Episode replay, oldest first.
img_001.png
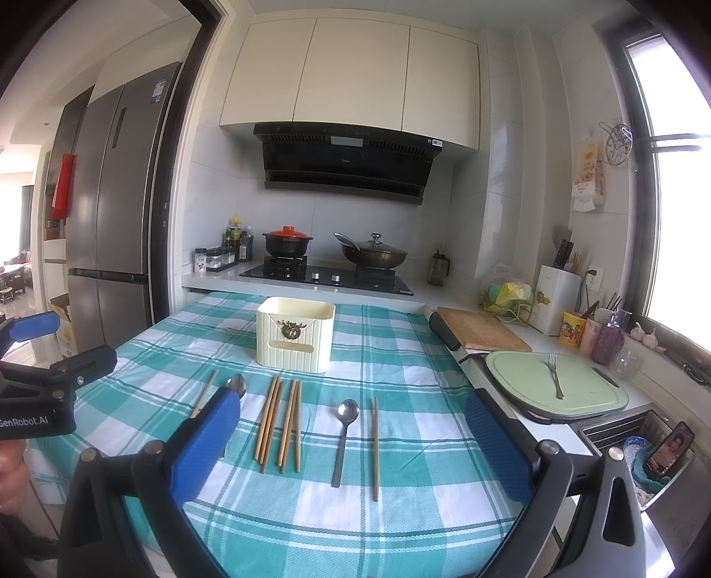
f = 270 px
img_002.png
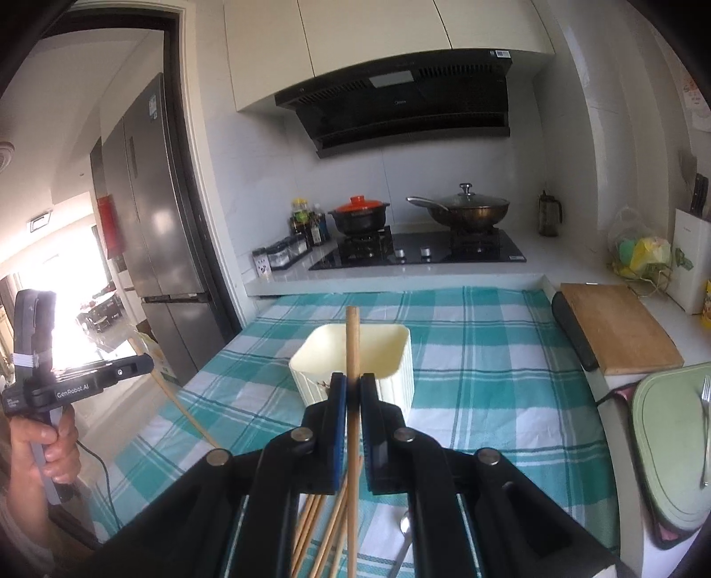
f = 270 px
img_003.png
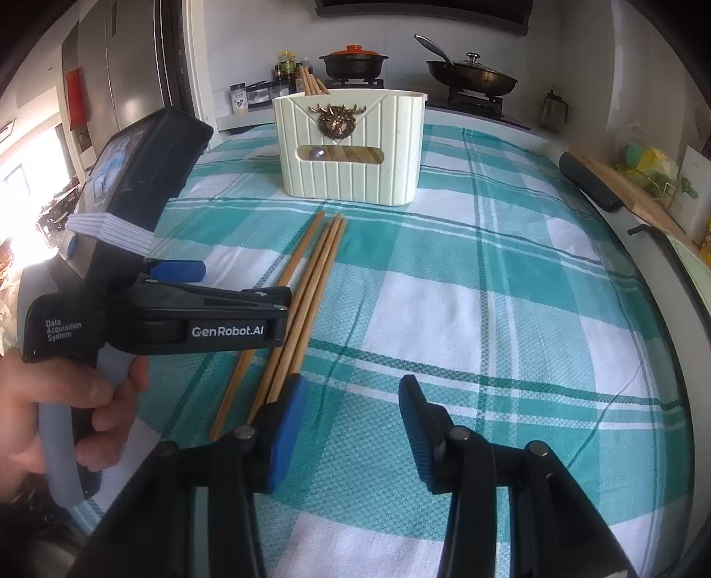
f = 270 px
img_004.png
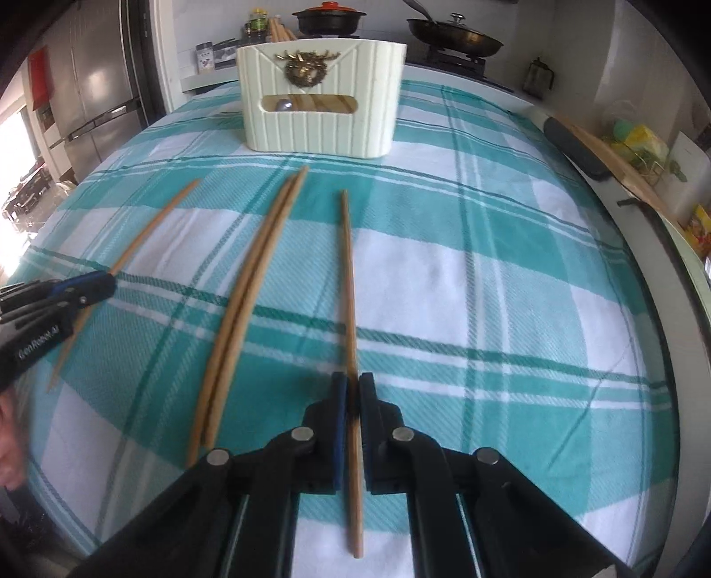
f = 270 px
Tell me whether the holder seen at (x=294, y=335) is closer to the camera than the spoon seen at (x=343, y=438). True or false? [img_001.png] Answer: false
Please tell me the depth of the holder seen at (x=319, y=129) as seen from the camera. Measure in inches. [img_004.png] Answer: That's 8.7 inches.
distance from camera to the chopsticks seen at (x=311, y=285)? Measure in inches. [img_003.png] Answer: It's about 7.9 inches away.
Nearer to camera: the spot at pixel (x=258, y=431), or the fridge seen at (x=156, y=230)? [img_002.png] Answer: Closer: the spot at pixel (x=258, y=431)
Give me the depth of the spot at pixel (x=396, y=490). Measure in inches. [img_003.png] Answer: Looks like 4.3 inches.
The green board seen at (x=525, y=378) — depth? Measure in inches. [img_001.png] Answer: I'd say 18.5 inches.
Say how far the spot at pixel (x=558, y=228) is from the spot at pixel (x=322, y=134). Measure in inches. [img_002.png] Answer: Looks like 43.5 inches.
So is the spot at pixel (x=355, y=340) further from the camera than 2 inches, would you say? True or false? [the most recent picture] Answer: true
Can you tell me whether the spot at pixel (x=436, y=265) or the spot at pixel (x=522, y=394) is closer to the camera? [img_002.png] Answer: The spot at pixel (x=522, y=394) is closest.
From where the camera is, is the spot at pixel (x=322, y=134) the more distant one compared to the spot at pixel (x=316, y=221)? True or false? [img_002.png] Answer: false
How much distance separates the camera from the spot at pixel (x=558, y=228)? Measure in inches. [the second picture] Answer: I'd estimate 34.3 inches.
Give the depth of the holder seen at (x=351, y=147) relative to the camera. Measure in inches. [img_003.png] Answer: Approximately 9.6 inches.
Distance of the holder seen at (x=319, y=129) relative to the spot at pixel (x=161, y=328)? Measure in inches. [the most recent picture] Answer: It's about 8.6 inches.
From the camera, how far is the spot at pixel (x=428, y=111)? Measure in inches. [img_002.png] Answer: Maybe 33.7 inches.
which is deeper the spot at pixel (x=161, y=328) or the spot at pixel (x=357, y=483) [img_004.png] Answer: The spot at pixel (x=161, y=328) is the more distant one.
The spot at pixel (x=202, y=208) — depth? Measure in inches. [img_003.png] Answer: Its depth is about 12.2 inches.
